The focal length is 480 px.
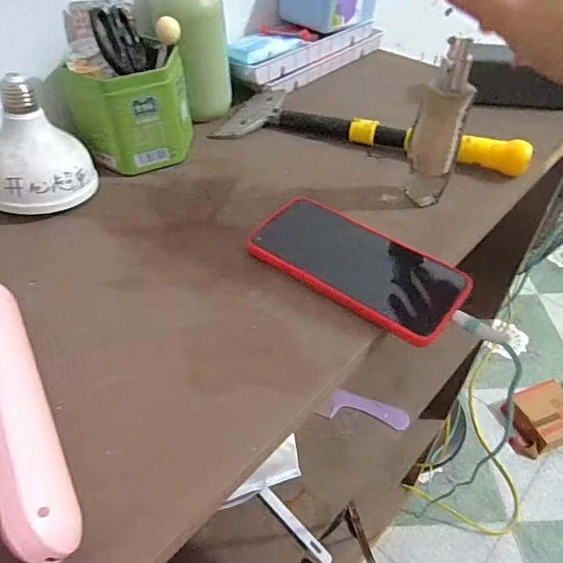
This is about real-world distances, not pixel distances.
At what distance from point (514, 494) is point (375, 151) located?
4.262 feet

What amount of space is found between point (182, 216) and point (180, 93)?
5.29 inches

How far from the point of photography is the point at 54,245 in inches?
15.51

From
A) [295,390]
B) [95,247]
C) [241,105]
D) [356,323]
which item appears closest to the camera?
[295,390]

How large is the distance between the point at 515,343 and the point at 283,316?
170.9cm

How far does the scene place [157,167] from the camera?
1.544 feet

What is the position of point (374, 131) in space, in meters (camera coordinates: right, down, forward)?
(0.094, -0.152, 0.488)

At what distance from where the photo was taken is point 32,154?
15.57 inches

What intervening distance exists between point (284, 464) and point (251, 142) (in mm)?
367

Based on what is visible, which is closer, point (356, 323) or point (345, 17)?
point (356, 323)

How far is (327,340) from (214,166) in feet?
0.769

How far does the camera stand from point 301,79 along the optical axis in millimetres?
593

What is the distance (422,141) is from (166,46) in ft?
0.828

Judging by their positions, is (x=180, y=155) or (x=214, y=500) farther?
(x=180, y=155)

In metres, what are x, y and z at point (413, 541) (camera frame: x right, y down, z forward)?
(0.364, 0.719, 1.289)

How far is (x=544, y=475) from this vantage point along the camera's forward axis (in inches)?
54.51

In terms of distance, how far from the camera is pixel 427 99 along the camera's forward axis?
1.224 feet

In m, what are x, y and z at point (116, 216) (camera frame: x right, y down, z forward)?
(-0.145, -0.056, 0.420)

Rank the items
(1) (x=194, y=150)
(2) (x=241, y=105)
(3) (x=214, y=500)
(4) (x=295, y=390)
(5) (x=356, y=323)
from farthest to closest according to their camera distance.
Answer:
(2) (x=241, y=105) → (1) (x=194, y=150) → (5) (x=356, y=323) → (4) (x=295, y=390) → (3) (x=214, y=500)

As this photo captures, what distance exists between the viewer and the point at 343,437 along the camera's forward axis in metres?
0.647

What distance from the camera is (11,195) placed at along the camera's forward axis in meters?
0.398

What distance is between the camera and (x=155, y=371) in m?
0.313

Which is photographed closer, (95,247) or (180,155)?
(95,247)
